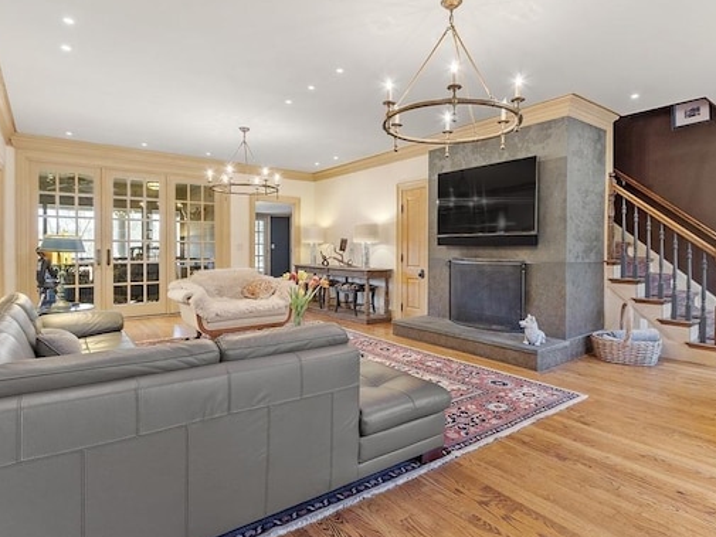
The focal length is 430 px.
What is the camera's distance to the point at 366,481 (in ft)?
7.16

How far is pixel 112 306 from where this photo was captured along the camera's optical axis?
7063 millimetres

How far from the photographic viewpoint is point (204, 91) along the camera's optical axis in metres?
4.36

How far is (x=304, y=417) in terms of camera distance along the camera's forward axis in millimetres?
1843

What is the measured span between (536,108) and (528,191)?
888mm

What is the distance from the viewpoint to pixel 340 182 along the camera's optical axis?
8.14m

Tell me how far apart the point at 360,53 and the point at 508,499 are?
3.18 metres

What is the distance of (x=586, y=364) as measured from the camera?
4.24 m

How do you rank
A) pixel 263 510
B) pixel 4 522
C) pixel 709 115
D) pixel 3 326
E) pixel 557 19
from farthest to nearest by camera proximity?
pixel 709 115
pixel 557 19
pixel 3 326
pixel 263 510
pixel 4 522

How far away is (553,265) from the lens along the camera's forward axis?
4489 millimetres

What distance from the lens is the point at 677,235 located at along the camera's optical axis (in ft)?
16.0

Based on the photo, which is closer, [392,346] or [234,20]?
[234,20]

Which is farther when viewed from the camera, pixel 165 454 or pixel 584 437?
pixel 584 437

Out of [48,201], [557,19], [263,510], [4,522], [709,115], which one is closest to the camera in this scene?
[4,522]

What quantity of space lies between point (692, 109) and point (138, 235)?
8069 millimetres

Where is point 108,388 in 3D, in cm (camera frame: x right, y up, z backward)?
(-81, -39, -148)

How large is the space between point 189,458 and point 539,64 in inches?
146

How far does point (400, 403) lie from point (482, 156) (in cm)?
393

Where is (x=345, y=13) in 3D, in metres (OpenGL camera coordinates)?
(-0.08, 1.68, -2.84)

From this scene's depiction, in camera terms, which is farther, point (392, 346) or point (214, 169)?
point (214, 169)

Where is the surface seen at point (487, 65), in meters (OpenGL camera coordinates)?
(1.09, 1.70, -3.55)

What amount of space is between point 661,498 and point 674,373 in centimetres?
239

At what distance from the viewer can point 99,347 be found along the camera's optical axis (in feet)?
11.0
